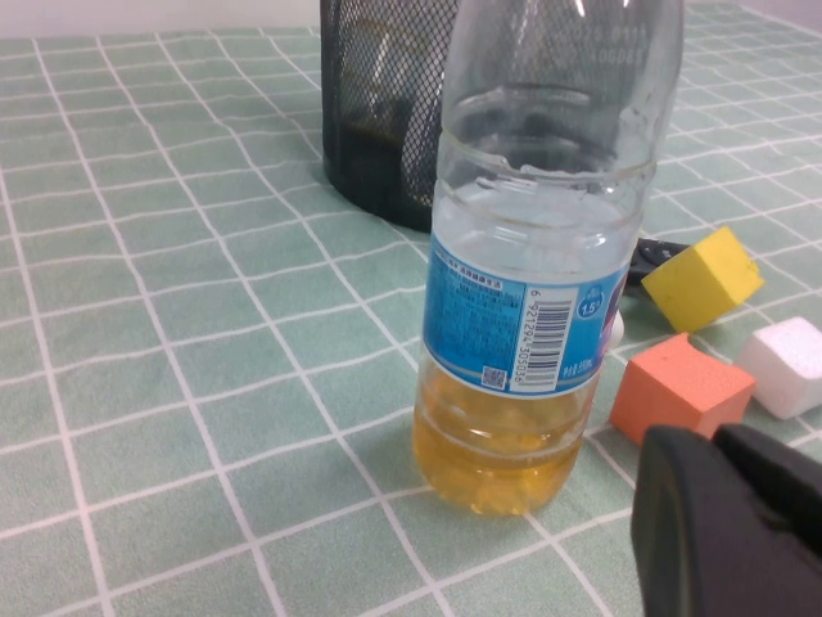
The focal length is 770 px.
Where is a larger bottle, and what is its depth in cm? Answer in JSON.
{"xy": [558, 97], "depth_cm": 19.5}
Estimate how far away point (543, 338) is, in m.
0.227
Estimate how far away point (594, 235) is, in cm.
21.1
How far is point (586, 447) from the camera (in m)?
0.309
